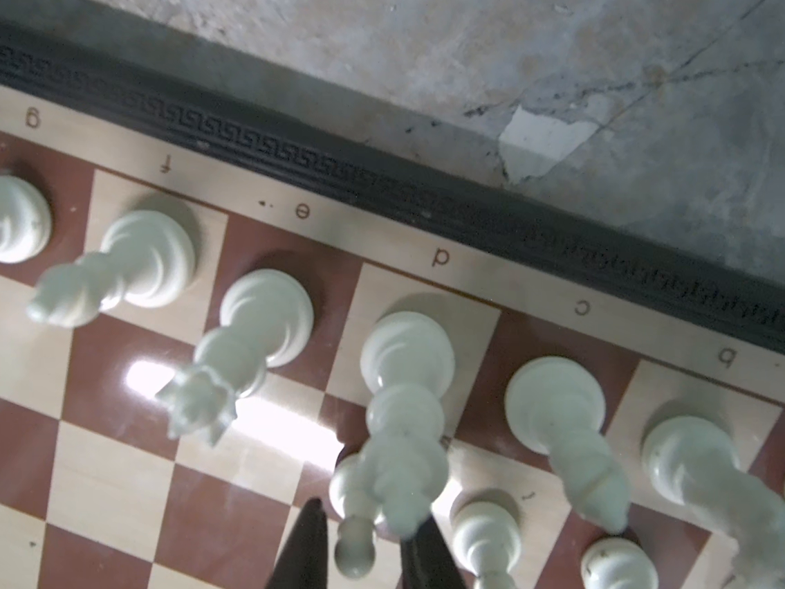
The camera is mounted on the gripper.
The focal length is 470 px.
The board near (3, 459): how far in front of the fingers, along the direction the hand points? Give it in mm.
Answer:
27 millimetres.
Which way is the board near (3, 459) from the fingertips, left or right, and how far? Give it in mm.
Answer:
93 millimetres to the left.
